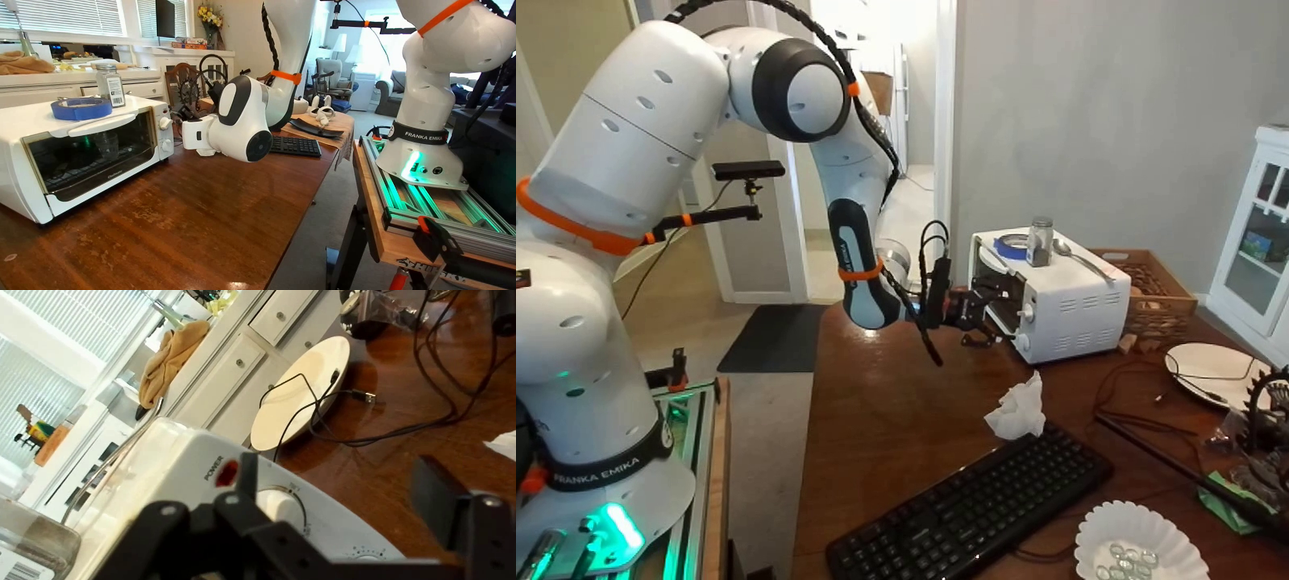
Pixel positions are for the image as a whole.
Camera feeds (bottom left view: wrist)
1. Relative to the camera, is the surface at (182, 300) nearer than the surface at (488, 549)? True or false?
False
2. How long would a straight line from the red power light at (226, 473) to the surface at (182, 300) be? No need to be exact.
187 cm
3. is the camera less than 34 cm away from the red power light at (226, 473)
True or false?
True
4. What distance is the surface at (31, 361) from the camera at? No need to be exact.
190 cm
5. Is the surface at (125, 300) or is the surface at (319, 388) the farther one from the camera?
The surface at (125, 300)
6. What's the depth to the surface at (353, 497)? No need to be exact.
40 cm
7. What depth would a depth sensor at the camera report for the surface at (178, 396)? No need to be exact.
168 cm
